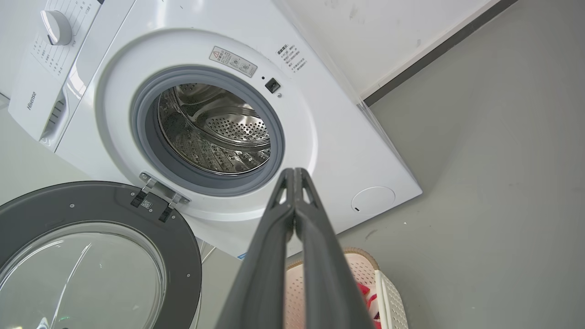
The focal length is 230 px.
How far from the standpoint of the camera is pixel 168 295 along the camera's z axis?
531 millimetres

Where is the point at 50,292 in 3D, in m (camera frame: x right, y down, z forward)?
(-0.465, 0.254, 0.408)

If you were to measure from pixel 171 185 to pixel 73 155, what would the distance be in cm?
23.2

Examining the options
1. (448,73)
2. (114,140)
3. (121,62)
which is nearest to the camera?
(121,62)

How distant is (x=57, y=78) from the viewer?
425 millimetres

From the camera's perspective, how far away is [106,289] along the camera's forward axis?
46.5cm

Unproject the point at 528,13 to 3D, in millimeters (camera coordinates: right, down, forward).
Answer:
(833, -520, 722)

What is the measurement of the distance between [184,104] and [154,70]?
48.2cm

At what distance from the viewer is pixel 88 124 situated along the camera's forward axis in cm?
48.2

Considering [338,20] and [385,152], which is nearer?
[385,152]

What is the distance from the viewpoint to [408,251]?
0.56 metres

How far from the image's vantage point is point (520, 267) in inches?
15.47

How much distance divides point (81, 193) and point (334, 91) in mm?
574

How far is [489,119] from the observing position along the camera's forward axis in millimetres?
614

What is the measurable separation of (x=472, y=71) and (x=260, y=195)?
2.721ft

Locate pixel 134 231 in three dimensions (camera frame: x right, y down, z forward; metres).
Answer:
(-0.363, 0.162, 0.518)

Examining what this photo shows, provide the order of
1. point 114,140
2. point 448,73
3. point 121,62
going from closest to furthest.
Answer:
1. point 121,62
2. point 114,140
3. point 448,73

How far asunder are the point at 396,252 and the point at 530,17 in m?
0.92

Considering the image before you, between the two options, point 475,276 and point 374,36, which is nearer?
point 475,276

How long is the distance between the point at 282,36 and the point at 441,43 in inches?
33.85

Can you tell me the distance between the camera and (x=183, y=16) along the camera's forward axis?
0.35 meters

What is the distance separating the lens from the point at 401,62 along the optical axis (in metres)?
0.94

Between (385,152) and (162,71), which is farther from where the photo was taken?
(385,152)
